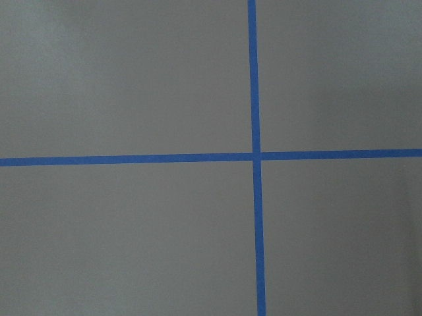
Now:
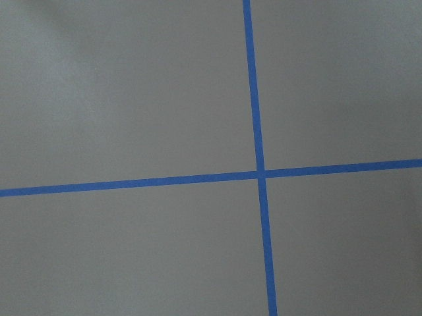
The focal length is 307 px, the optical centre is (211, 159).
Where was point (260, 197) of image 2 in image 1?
[254, 179]
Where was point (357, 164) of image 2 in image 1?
[354, 151]
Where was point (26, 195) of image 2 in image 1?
[5, 167]
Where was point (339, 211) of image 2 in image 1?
[333, 197]
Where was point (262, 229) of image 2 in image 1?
[255, 212]
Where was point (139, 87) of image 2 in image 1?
[132, 58]
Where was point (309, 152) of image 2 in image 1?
[307, 136]
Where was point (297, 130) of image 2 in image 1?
[295, 112]
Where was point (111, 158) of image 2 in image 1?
[99, 132]
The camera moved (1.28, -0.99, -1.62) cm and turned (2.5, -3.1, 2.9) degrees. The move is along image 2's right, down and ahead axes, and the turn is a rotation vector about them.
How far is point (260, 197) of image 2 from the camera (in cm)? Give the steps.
In image 1: (254, 179)
Lens distortion: small
Without the rotation = (254, 179) rotated by (-2.5, 3.1, -2.9) degrees = (273, 190)
Shift in x = 273 - 260 = 13 px
Pixels from centre = 273 - 211 = 62 px
Depth = (focal length * move right - pixels from centre * move ahead) / shift = (307 * 1.28 - 62 * (-1.62)) / 13 = (392.96 - (-100.44)) / 13 = 493.4 / 13 = 38.0 cm
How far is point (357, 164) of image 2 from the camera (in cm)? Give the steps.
In image 1: (354, 151)
Lens distortion: small
Without the rotation = (354, 151) rotated by (-2.5, 3.1, -2.9) degrees = (374, 157)
Shift in x = 374 - 357 = 17 px
Pixels from centre = 374 - 211 = 163 px
Depth = (focal length * move right - pixels from centre * move ahead) / shift = (307 * 1.28 - 163 * (-1.62)) / 17 = (392.96 - (-264.06)) / 17 = 657.02 / 17 = 38.6 cm
